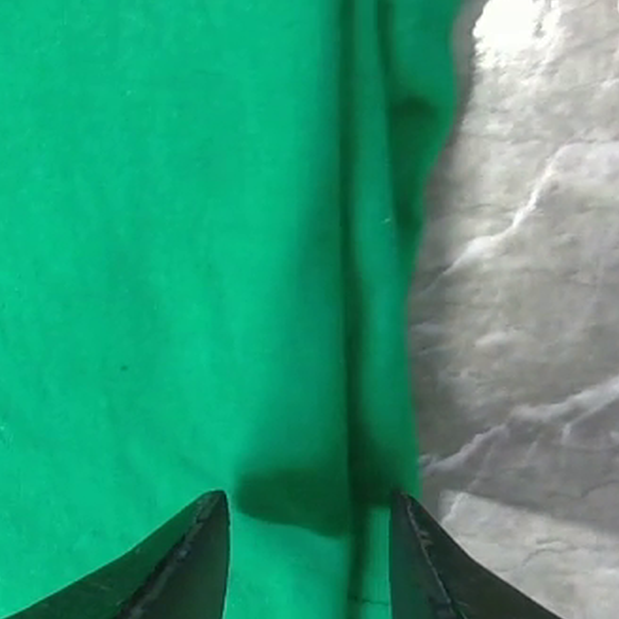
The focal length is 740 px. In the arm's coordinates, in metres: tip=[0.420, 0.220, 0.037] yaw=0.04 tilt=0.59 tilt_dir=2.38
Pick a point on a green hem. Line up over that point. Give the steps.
Green hem: at (317, 593)
Going straight down, the gripper lands at: (305, 510)
Error right in the picture ≈ 0.002 m
Error up in the picture ≈ -0.020 m
Picture right, in the arm's axes = (cos(yaw), sin(yaw)) = (cos(0.04), sin(0.04)) = (0.999, 0.040)
Picture up, in the arm's axes = (-sin(yaw), cos(yaw)) = (-0.040, 0.999)
Move = error right × picture right + error up × picture up = 0.002 × (0.999, 0.040) + (-0.020) × (-0.040, 0.999) = (0.003, -0.020) m
Target = tip + move = (0.420, 0.220) + (0.003, -0.020) = (0.423, 0.200) m
Distance to move = √(0.003² + (-0.020)²) = 0.02022 m
Lined up before the move (within 0.02 m)? 0.02022 ≥ 0.02, so no
